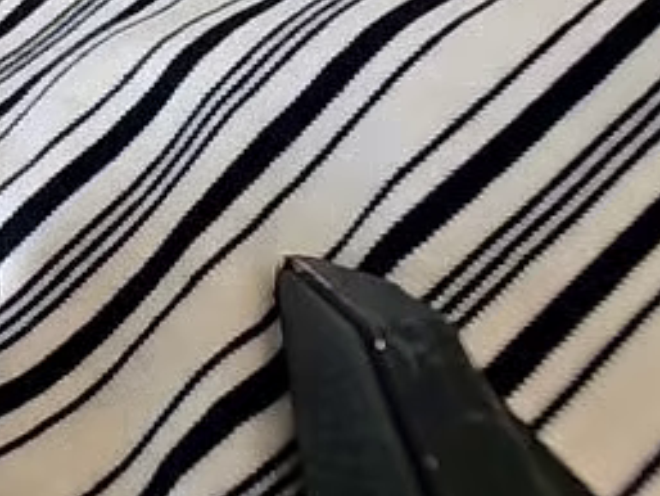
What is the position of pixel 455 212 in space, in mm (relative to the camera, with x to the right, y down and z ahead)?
(16, -5, 110)

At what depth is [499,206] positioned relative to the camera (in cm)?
11.1

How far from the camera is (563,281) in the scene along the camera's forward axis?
105mm

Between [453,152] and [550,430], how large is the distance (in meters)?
0.040

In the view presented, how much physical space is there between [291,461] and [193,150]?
0.045m

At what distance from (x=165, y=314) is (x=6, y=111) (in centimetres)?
4.4

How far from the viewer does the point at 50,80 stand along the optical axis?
11.8 cm

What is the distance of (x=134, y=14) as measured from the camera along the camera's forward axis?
123 mm

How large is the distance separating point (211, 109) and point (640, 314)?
0.060m

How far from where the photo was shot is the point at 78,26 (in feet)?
0.406

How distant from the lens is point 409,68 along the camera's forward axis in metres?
0.120

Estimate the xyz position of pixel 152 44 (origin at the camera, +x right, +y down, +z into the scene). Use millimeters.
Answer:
(-27, -32, 118)

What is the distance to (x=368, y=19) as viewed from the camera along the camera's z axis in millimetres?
122

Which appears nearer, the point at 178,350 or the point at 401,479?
the point at 401,479

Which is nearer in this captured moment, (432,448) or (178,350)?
(432,448)

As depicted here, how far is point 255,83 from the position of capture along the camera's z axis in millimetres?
114

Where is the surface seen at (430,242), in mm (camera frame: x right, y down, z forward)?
(13, -1, 108)

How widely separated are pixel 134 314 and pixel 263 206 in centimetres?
2.3

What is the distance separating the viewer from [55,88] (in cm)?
11.6

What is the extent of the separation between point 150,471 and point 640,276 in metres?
0.064
